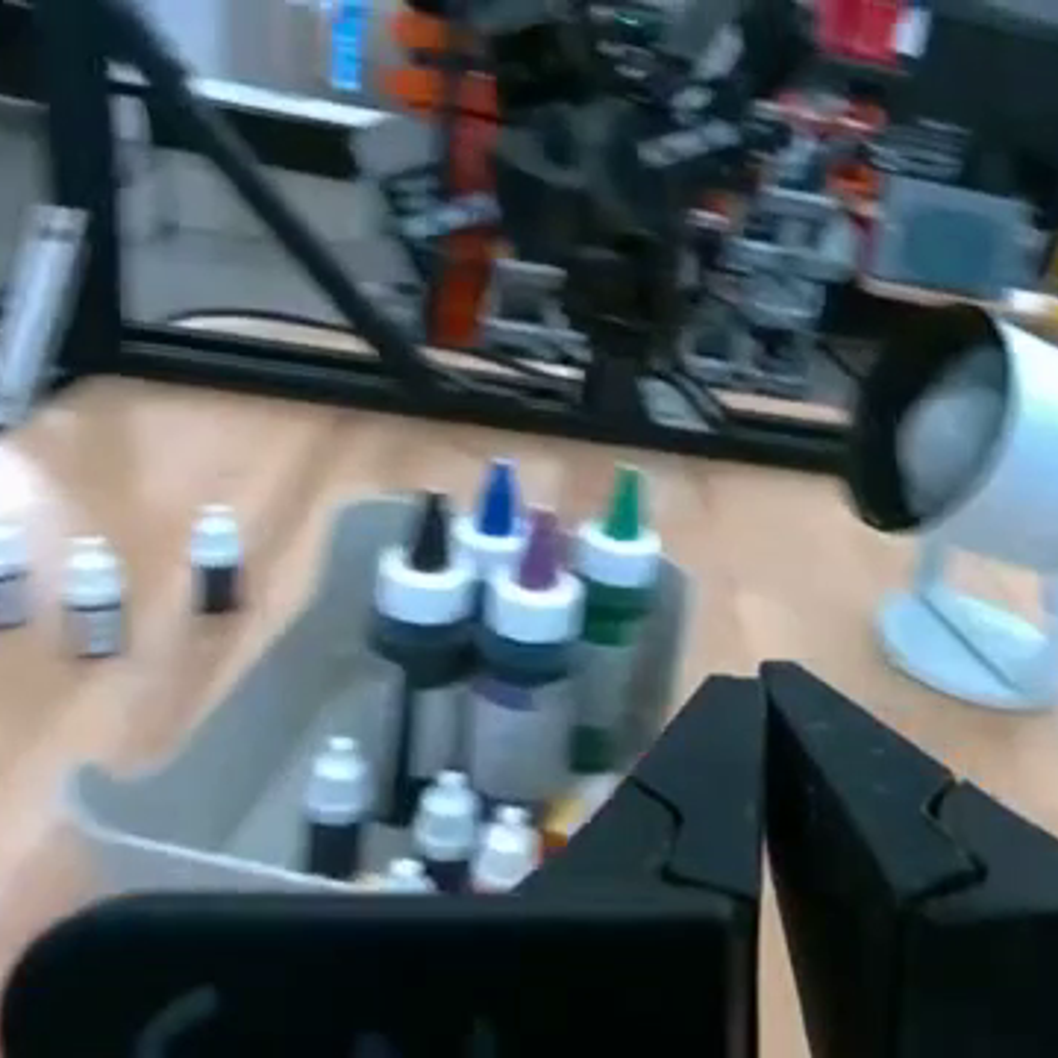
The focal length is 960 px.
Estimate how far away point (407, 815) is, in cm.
32.2
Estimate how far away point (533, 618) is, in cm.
28.9
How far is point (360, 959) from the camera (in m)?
0.036
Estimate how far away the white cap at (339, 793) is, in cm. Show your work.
Actual size ~ 2.6 cm
Edge pixels: (339, 739), (339, 824)
Apparent size = 824 - 739 = 85 px
Depth = focal length * actual size / apparent size = 960 * 2.6 / 85 = 29.4 cm
